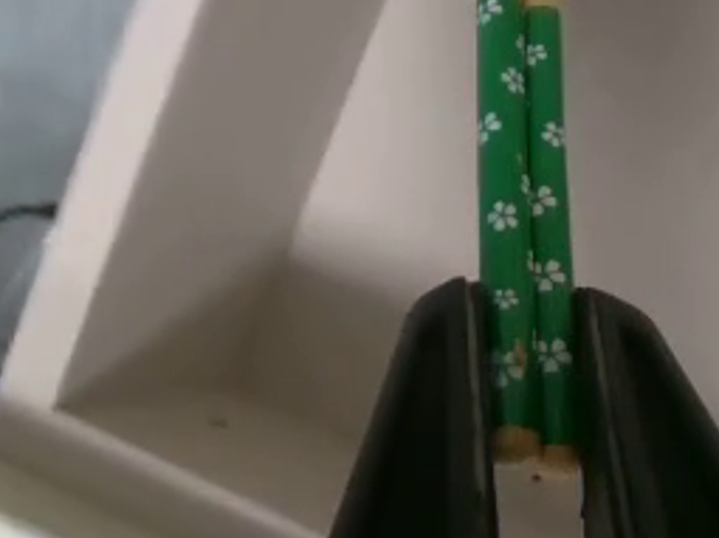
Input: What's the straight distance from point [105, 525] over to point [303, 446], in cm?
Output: Best guess: 10.5 cm.
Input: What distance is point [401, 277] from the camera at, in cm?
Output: Roughly 39.3 cm.
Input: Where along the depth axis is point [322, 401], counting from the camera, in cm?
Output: The camera is 39.4 cm from point [322, 401].
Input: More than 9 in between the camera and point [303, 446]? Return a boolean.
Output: true
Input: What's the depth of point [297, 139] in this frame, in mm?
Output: Approximately 366 mm.
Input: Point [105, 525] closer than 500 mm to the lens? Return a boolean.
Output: true
